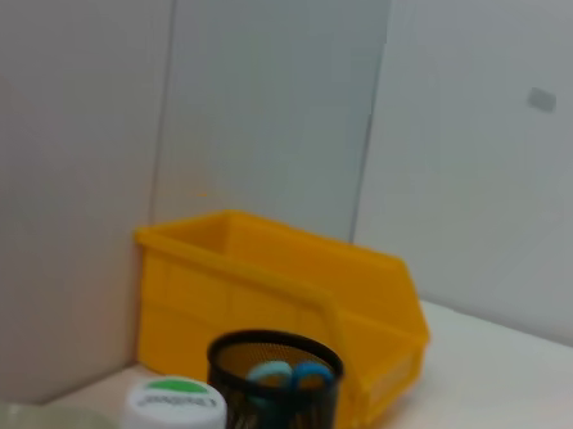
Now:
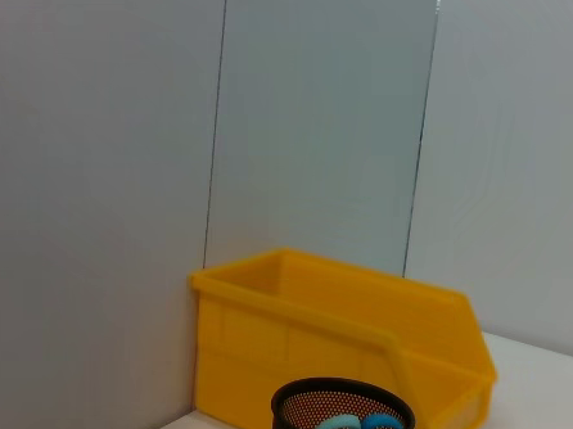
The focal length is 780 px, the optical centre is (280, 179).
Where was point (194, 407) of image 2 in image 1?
[136, 361]
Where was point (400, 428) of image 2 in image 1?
[329, 376]
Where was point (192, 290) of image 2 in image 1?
[137, 245]
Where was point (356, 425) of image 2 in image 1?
[287, 372]
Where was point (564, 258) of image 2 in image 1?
[503, 231]
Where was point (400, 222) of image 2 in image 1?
[348, 192]
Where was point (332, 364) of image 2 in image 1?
[271, 319]
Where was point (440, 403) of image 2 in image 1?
[374, 362]
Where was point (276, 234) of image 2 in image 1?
[225, 195]
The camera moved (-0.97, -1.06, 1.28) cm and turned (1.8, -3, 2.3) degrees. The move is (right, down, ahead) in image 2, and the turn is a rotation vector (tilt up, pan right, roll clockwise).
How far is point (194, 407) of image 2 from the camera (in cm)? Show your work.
Match in image 1: (136, 361)
Lens distortion: small
With the camera's turn undone = (136, 361) rotated by (-1.8, 3, -2.3) degrees = (185, 390)
Shift in y = 390 − 407 = -17 px
Pixels from centre = 390 − 179 = 211 px
Depth = (focal length × move down − pixels from centre × move ahead) / shift = (780 × (-1.06) − 211 × 1.28) / (-17) = (-826.8 − 270.08) / (-17) = -1096.88 / (-17) = 64.5 cm
